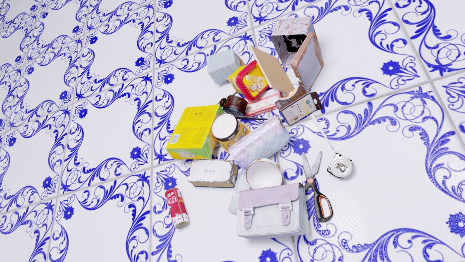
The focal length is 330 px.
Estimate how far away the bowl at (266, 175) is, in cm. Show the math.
Opposite edges: (245, 174), (282, 174)
Physical span ≈ 11.5 cm
Span in pixels = 282 - 245 = 37 px
Depth = focal length × physical span / span in pixels = 330 × 11.5 / 37 = 102.6 cm
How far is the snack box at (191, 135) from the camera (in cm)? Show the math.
Opposite edges: (220, 106), (173, 158)
Physical span ≈ 25.4 cm
Span in pixels = √((220 - 173)² + (158 - 106)²) = 70 px
Depth = focal length × physical span / span in pixels = 330 × 25.4 / 70 = 119.7 cm
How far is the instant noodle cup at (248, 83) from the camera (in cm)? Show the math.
Opposite edges: (239, 67), (260, 95)
Physical span ≈ 12.7 cm
Span in pixels = √((260 - 239)² + (95 - 67)²) = 35 px
Depth = focal length × physical span / span in pixels = 330 × 12.7 / 35 = 119.7 cm
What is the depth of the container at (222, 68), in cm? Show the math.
Opposite edges: (207, 72), (241, 60)
Physical span ≈ 13.7 cm
Span in pixels = √((241 - 207)² + (72 - 60)²) = 36 px
Depth = focal length × physical span / span in pixels = 330 × 13.7 / 36 = 125.6 cm
